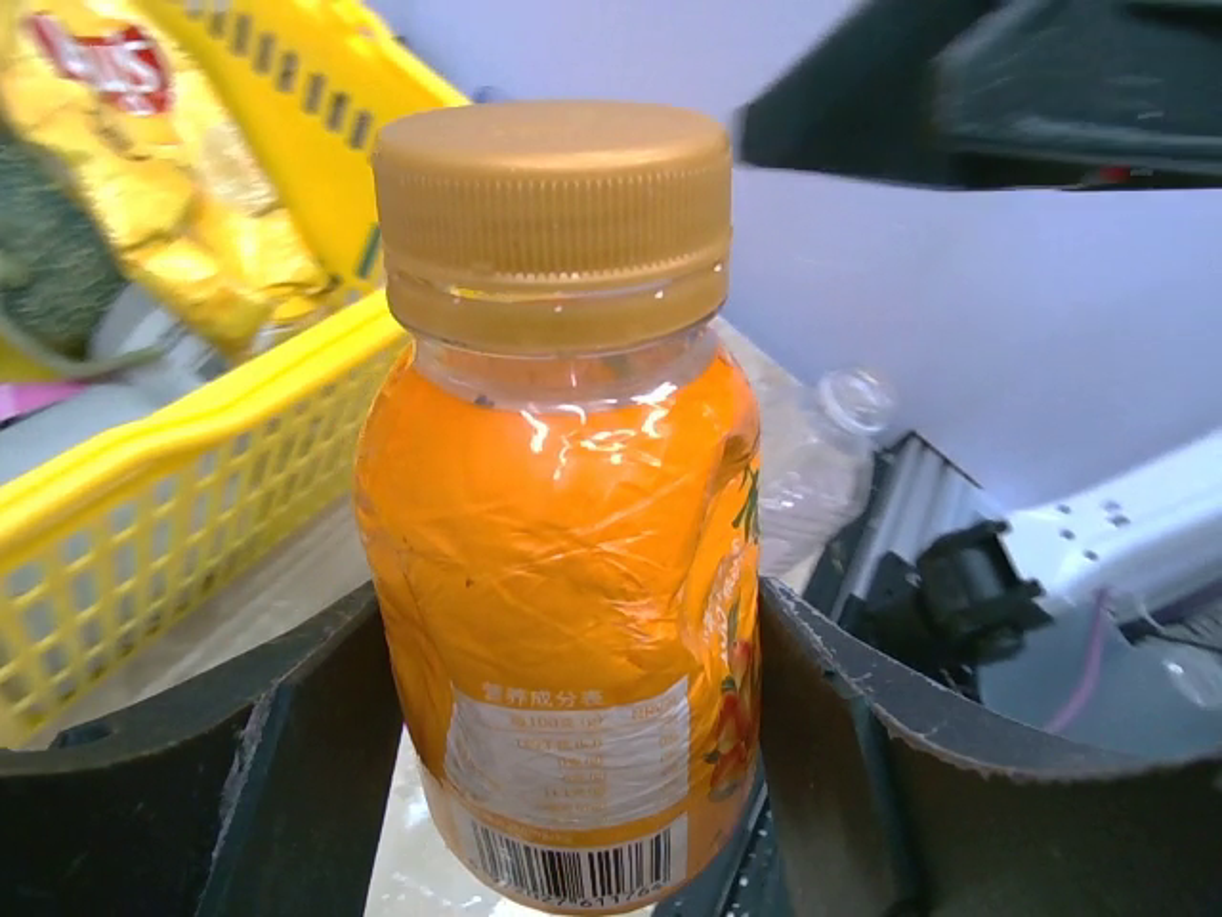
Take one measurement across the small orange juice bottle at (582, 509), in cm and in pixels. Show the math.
Actual size ≈ 5.1 cm
Opposite edges: (358, 509), (757, 509)
Size in pixels = 757 − 358 = 399 px
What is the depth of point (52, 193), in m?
0.363
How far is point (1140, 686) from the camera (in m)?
0.735
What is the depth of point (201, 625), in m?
0.398
